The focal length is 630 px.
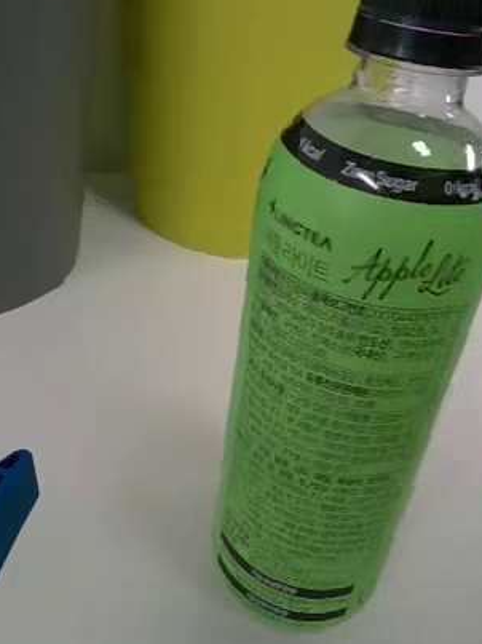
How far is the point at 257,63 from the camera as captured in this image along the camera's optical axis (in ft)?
1.120

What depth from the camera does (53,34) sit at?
283mm

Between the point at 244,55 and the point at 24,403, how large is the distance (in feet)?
0.706

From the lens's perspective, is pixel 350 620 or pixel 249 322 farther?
pixel 350 620

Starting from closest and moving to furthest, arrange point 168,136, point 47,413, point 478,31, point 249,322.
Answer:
point 478,31
point 249,322
point 47,413
point 168,136

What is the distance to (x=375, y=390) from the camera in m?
0.155

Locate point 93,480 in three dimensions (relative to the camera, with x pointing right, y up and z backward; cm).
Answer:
(-6.0, -6.4, -26.1)

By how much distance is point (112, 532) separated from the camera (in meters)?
0.241

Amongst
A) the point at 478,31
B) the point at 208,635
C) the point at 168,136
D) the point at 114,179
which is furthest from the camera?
the point at 114,179

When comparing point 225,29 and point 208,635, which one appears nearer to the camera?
point 208,635

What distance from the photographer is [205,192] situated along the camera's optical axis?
39.8cm

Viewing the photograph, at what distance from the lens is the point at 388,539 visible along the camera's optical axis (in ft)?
0.668

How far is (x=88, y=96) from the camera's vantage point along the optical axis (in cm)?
34.4

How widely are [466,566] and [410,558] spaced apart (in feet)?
0.073

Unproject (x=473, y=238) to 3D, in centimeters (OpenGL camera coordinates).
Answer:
(5.1, 1.8, -13.5)

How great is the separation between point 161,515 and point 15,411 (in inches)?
3.47

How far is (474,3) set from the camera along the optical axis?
12.2cm

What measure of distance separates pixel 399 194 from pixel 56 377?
0.224 metres

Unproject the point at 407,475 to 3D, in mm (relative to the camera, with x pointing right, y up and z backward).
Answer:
(49, -45, -184)

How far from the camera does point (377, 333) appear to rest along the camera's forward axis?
0.145 meters

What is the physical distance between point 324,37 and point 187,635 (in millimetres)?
294

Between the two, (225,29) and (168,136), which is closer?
(225,29)

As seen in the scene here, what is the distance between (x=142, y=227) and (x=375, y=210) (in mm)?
335
